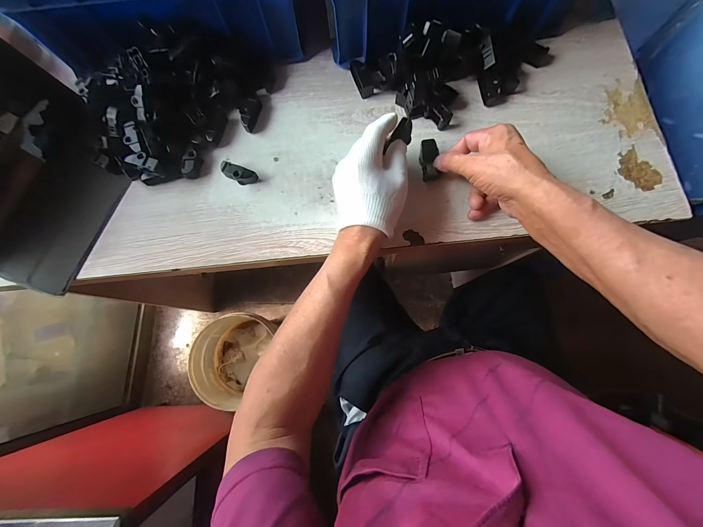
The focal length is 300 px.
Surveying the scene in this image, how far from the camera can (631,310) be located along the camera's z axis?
264 millimetres

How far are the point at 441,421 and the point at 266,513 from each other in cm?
17.3

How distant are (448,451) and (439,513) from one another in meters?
0.067

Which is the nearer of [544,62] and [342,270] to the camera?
[342,270]

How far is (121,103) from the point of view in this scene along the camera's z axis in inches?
14.98

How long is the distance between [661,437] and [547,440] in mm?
75

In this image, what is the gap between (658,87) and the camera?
2.281 feet

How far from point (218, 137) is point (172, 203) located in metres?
0.107

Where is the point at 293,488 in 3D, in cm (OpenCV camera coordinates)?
(-4.6, 17.9, 23.7)

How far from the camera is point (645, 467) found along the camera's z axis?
19.1 cm

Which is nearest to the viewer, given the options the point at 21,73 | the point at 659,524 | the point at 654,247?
the point at 659,524

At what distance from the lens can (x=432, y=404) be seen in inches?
12.80

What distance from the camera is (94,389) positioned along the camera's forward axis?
1.007 m

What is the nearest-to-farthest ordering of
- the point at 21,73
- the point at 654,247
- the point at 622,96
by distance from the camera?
the point at 654,247 → the point at 21,73 → the point at 622,96

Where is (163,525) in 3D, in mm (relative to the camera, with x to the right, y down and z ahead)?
(-272, 379, 432)

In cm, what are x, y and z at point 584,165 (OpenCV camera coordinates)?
(30.3, -12.8, 38.9)

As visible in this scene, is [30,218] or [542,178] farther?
[30,218]

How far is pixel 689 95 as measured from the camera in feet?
2.115

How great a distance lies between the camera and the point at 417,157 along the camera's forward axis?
0.395 m

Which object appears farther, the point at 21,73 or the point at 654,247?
the point at 21,73

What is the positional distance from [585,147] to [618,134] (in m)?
0.047

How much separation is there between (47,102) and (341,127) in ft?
1.250

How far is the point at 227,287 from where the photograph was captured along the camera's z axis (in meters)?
1.106
